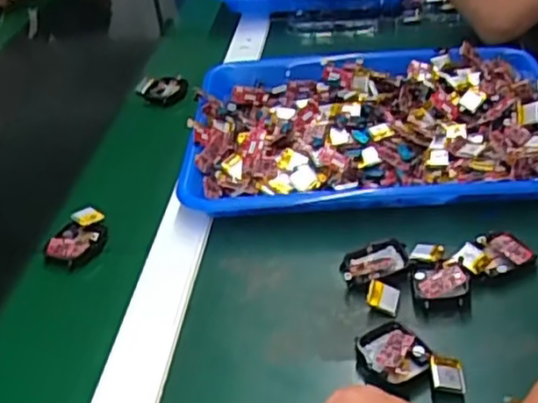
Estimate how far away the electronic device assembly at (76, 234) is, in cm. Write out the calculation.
Endpoints: (97, 208), (48, 262)
Actual size ≈ 5.8 cm
Apparent size = √((97 - 48)² + (262 - 208)²) = 73 px
Focal length ≈ 680 px
Distance = focal length · actual size / apparent size = 680 · 5.8 / 73 = 54.0 cm
